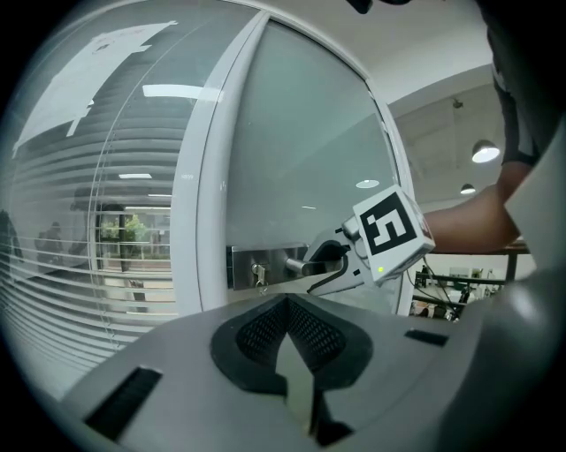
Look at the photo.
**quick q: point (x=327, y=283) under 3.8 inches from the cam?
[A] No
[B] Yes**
[A]

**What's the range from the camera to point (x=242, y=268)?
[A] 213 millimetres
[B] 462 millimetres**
[A]

